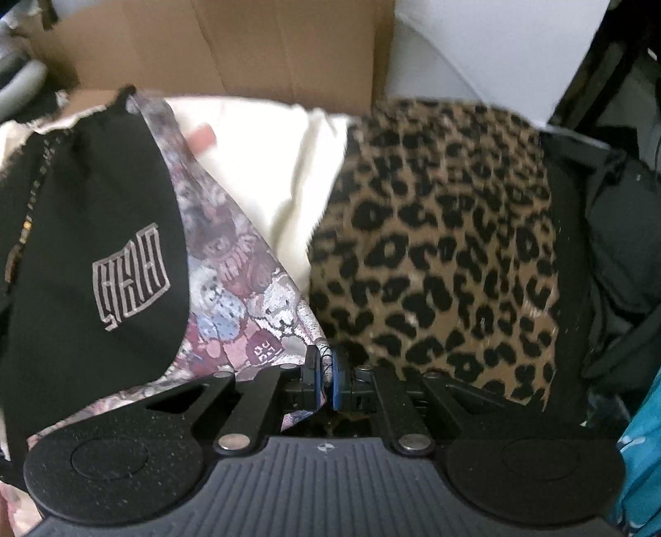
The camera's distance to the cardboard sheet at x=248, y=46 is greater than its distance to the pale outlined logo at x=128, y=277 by 1.9 in.
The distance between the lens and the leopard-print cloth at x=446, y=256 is 7.5 in.
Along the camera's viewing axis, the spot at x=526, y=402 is 6.7 in out.
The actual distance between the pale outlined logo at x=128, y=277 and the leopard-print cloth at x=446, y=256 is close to 10.5 in.
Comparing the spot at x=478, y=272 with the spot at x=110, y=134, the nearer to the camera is the spot at x=478, y=272.
